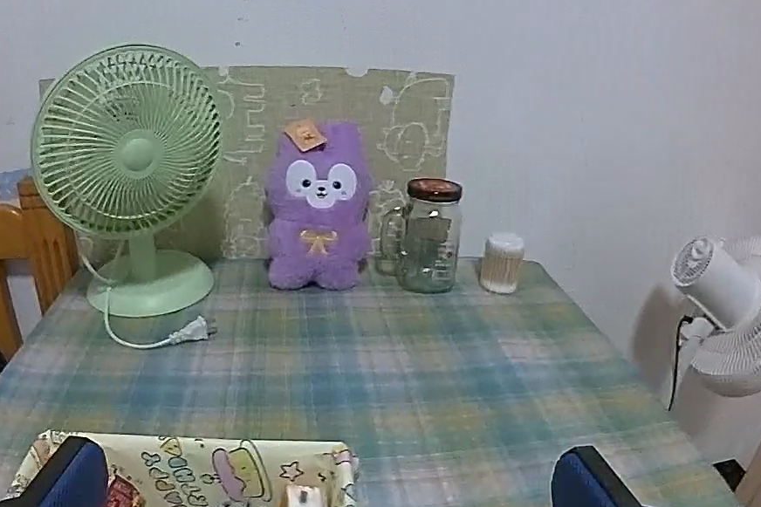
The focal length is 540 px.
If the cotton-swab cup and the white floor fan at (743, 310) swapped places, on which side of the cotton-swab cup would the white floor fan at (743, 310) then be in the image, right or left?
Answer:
left
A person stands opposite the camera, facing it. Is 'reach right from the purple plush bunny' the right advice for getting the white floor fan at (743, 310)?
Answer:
no
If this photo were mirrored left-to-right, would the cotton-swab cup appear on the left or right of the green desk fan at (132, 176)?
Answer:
left
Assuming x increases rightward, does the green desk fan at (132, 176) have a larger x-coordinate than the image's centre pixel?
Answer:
no
